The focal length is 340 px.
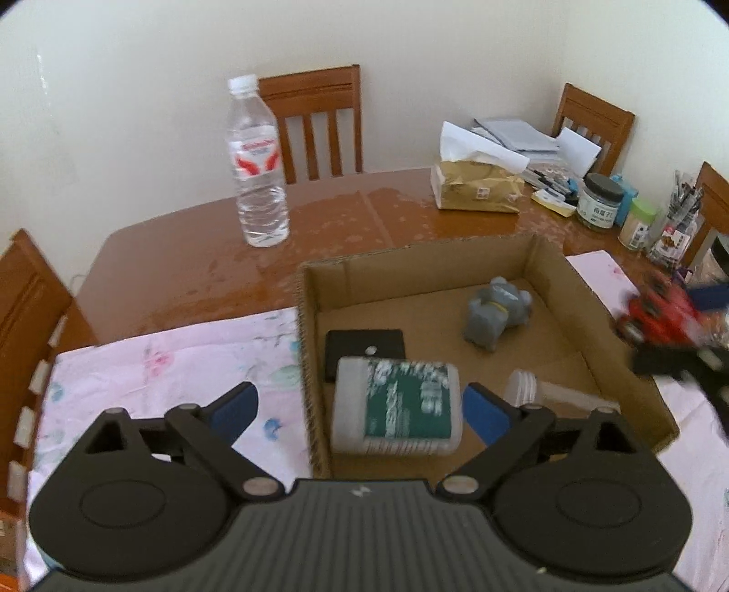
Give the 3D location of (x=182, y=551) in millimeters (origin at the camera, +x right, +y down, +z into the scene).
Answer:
(-28, 39, 38)

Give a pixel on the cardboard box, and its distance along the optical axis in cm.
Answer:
(309, 345), 24.0 cm

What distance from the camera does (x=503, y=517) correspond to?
0.048 m

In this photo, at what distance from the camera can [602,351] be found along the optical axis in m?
0.239

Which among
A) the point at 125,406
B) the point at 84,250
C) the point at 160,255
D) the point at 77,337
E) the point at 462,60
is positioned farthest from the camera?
the point at 84,250

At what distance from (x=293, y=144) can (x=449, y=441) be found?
1.086 m

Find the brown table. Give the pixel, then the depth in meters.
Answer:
(191, 255), 0.430 meters

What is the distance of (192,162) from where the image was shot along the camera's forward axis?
1009 millimetres

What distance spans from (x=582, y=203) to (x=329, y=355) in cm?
46.6

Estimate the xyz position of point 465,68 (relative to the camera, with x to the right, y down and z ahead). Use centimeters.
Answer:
(38.9, -88.6, 99.5)

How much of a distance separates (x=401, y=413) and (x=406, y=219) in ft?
1.060

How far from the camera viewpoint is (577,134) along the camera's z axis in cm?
104.8

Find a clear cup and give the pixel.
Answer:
(547, 391)

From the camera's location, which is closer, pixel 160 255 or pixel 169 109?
pixel 160 255

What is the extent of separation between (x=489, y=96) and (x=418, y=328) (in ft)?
4.081

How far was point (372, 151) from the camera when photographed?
1.173 m

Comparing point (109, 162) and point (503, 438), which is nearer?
point (503, 438)

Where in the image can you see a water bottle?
[258, 164]

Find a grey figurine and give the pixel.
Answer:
[496, 311]

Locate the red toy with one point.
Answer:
(661,315)

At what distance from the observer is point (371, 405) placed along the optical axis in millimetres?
206

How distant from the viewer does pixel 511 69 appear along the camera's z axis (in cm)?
101.3

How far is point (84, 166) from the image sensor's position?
85.2 centimetres
